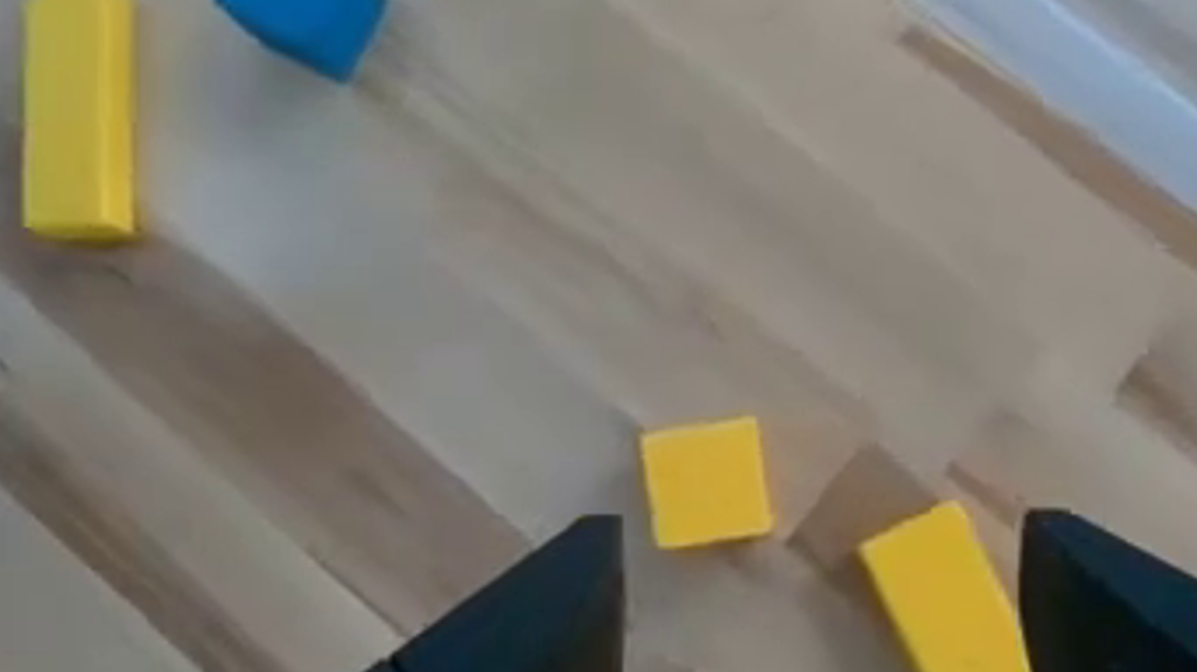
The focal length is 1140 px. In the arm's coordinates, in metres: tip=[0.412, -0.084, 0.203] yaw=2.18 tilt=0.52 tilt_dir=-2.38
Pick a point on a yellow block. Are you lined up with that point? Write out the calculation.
Yellow block: pixel (929, 565)
Spot straight below the gripper: (833, 548)
Gap right in the image ≈ 0.025 m
Gap up in the image ≈ -0.004 m
Image right, in the arm's axes = (cos(yaw), sin(yaw)) = (cos(2.18), sin(2.18)) = (-0.572, 0.820)
Image up, in the arm's axes = (-sin(yaw), cos(yaw)) = (-0.820, -0.572)
Move = gap right · image right + gap up · image up = 0.025 · (-0.572, 0.820) + (-0.004) · (-0.820, -0.572) = (-0.011, 0.023) m
New position = tip + move = (0.412, -0.084) + (-0.011, 0.023) = (0.401, -0.061) m
Length of the move = √((-0.011)² + 0.023²) = 0.025 m
Lined up (within 0.02 m)? 0.025 ≥ 0.02, so no
